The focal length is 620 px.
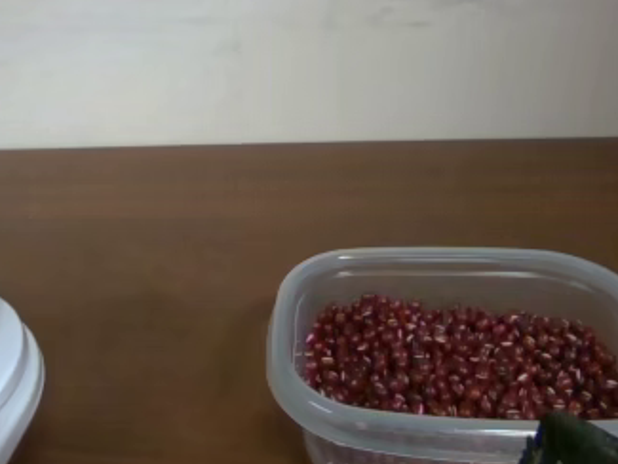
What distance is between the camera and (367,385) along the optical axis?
0.28 m

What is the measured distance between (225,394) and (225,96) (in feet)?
1.15

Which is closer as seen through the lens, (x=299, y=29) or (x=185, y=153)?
(x=299, y=29)

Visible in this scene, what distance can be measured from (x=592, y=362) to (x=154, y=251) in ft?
0.97

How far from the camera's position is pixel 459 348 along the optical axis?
0.958 ft

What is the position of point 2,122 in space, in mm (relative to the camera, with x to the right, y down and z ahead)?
(-325, -116, 617)

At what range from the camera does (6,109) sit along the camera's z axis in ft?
2.00

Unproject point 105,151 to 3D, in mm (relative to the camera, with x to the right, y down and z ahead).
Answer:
(-212, -84, 621)

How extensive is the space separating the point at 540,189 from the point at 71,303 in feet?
1.26

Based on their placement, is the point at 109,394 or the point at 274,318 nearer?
the point at 274,318

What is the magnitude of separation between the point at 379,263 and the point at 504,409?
89 mm

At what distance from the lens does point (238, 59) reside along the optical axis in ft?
1.92

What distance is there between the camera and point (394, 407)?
26.6 centimetres

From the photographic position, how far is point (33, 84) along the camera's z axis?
59.6 cm

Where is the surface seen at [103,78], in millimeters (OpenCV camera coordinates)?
(-206, -153, 593)

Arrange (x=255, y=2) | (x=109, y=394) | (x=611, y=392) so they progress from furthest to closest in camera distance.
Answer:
(x=255, y=2)
(x=109, y=394)
(x=611, y=392)

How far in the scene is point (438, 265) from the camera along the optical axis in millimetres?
316

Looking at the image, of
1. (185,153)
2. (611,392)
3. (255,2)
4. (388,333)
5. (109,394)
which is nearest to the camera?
(611,392)

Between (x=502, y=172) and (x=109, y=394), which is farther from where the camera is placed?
(x=502, y=172)

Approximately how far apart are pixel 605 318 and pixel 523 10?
360mm

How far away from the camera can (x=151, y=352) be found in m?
0.36

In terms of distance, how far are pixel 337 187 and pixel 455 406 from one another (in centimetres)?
30.4

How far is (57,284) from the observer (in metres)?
0.42
